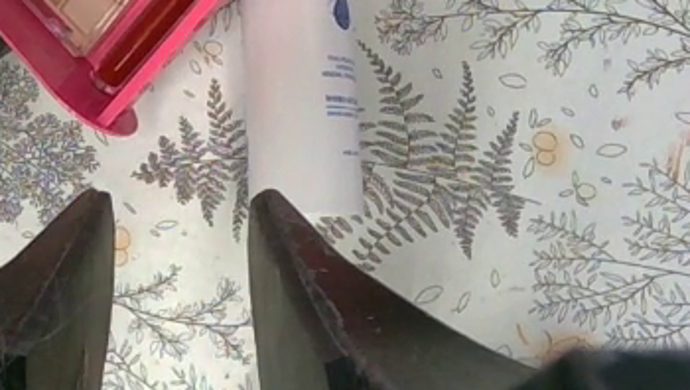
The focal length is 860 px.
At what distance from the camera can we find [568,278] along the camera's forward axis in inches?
13.95

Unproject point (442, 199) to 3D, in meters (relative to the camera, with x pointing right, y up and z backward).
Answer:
(0.037, -0.001, -0.356)

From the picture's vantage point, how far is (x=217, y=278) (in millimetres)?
356

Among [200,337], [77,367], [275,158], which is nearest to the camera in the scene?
[77,367]

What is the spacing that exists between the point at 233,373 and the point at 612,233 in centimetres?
15.8

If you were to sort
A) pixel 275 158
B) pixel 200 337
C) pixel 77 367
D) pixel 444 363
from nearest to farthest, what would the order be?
pixel 444 363 < pixel 77 367 < pixel 275 158 < pixel 200 337

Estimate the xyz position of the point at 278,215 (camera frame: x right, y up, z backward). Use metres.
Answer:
(-0.010, -0.003, -0.126)

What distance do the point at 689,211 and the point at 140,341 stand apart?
8.69 inches

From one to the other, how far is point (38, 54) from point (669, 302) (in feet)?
0.834

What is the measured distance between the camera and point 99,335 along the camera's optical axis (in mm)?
125

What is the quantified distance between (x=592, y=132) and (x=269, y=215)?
255 millimetres

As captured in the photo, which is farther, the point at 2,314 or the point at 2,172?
the point at 2,172

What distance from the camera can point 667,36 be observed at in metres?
0.358

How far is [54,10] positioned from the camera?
317mm

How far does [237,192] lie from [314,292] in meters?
0.264

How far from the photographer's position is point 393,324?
0.091m

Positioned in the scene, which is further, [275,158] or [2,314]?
[275,158]

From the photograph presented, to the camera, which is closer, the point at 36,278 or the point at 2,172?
the point at 36,278

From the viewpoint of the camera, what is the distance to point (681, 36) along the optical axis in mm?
358

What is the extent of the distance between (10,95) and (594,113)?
0.245m

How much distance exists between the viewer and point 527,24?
0.359 meters

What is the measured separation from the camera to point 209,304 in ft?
1.168

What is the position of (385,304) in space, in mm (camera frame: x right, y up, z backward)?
(4, -12, -97)
